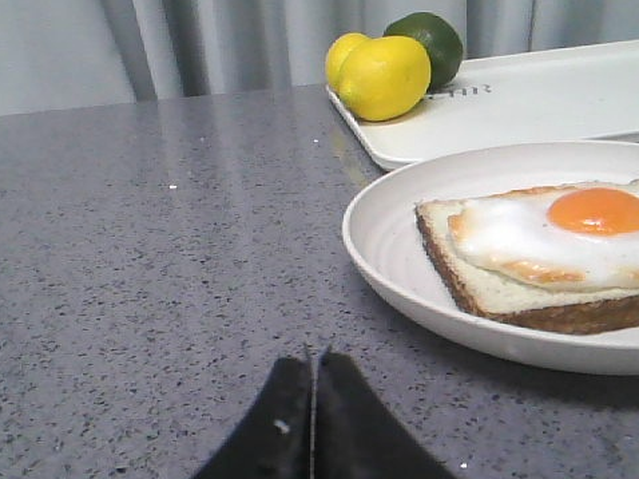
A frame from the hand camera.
I'm about to grab the yellow lemon @ 382,78. How wide is it? No need to be exact. Reply in plain English.
=> For the yellow lemon @ 382,78, the width is 73 millimetres.
What's nearer the camera in this picture, the yellow lemon @ 382,78 or the round white plate? Reply in plain English.
=> Of the yellow lemon @ 382,78 and the round white plate, the lower depth value goes to the round white plate.
